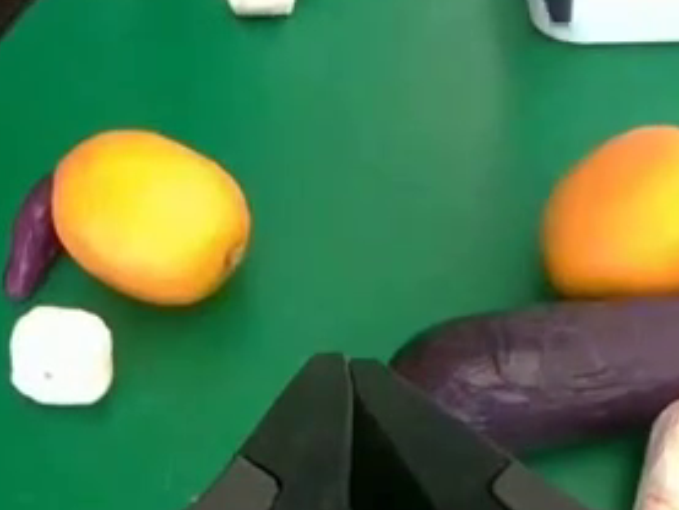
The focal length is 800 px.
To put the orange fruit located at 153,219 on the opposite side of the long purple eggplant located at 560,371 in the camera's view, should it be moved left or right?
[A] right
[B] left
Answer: A
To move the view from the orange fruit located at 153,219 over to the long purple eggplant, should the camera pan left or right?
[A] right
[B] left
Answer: A
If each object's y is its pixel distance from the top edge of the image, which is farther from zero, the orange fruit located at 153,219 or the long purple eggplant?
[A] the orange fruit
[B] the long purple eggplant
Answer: B
